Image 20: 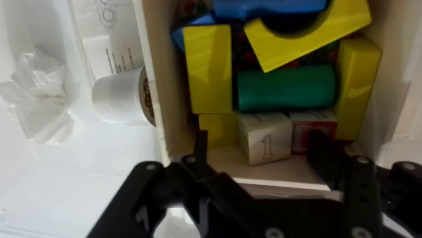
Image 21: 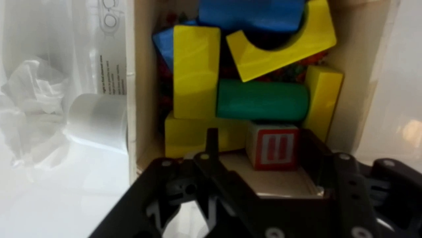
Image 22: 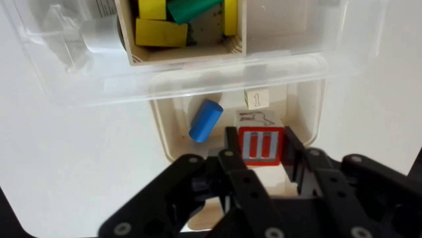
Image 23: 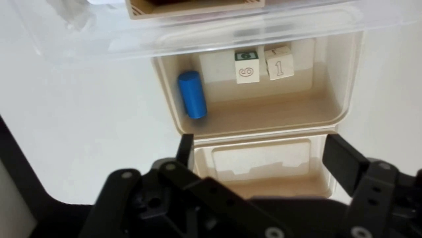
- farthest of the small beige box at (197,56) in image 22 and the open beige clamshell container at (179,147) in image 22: The open beige clamshell container
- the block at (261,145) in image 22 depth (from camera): 157 mm
